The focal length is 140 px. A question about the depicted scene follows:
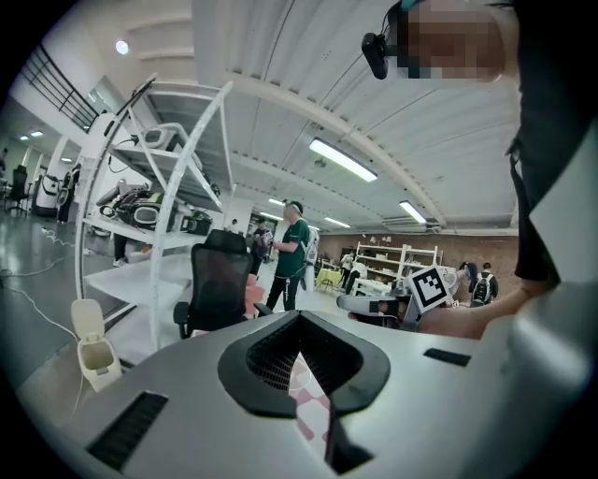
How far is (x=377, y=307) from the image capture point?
8.15 inches

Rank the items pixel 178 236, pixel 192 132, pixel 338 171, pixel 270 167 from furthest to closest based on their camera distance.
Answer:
1. pixel 270 167
2. pixel 338 171
3. pixel 178 236
4. pixel 192 132

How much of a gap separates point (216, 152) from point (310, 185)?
2.634m

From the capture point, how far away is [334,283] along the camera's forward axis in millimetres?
3833

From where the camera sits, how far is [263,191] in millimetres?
4815

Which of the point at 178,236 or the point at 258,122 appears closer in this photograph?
the point at 178,236

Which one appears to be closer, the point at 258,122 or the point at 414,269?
the point at 258,122

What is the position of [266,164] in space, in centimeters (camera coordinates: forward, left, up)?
(307.2, 73.5, 181.5)

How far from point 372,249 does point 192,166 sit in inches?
207.24

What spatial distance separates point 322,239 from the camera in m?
5.836

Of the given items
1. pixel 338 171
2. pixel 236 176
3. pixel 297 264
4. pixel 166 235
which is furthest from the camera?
pixel 236 176

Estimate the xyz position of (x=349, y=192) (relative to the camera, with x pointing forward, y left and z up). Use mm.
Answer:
(3446, -1358, 1260)

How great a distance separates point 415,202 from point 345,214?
8.077 ft

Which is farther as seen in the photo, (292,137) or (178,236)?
(292,137)

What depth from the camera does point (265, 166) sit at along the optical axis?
3081mm

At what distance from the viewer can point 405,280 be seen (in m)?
0.204

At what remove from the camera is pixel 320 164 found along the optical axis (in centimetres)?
204.0

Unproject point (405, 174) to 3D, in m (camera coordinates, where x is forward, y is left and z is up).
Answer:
(1.981, -1.893, 1.158)

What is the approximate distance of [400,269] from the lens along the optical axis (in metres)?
3.621

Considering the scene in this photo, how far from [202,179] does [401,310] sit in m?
1.141

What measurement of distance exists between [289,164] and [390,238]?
155.49 inches

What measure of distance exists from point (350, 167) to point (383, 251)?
3.636m

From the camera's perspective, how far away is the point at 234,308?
1.084m
